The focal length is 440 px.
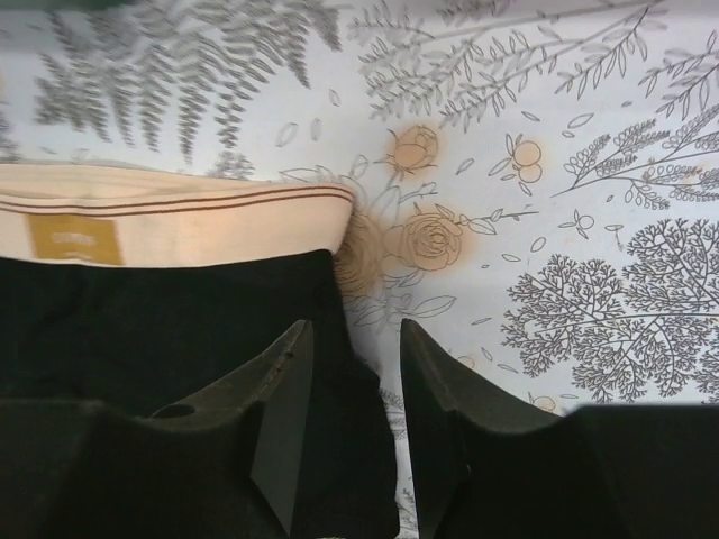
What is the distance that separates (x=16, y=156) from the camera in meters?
0.22

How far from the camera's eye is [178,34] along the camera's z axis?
187 millimetres

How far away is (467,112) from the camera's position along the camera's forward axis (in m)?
0.17

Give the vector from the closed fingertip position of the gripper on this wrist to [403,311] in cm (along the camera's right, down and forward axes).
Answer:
(2.2, -0.2, 5.7)

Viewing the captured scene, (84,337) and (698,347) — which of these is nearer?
(698,347)

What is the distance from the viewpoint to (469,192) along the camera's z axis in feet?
0.60

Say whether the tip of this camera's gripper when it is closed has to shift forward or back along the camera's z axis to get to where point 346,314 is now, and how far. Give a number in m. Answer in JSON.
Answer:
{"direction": "forward", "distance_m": 0.064}

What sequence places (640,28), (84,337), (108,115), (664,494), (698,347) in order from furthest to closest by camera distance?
(84,337), (108,115), (698,347), (640,28), (664,494)

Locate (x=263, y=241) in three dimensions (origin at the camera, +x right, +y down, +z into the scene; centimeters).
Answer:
(-4.3, -1.5, 19.8)

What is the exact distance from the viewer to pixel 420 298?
20.2cm

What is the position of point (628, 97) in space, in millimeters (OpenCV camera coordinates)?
(99, -65, 160)

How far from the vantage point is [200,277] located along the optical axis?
0.21 metres

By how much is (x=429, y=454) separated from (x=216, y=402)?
0.04m

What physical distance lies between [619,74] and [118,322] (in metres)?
0.25

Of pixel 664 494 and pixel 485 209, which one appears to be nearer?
pixel 664 494

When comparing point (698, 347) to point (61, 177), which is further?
point (61, 177)

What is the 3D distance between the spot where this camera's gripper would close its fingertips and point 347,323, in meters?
0.07

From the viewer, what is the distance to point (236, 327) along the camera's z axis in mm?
218

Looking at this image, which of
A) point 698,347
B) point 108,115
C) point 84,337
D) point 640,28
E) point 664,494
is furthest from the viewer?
point 84,337

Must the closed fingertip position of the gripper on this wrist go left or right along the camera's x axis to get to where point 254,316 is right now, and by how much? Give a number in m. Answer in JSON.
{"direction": "left", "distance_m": 0.050}

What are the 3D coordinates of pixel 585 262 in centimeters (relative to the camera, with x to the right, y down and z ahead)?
(9.4, -0.5, 18.2)

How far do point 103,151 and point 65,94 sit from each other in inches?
1.18

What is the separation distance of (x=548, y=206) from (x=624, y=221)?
0.097ft

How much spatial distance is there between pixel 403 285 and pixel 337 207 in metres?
0.05

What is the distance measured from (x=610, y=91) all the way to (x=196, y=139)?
0.17 meters

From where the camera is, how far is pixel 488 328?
0.20 metres

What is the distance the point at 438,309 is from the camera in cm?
20.2
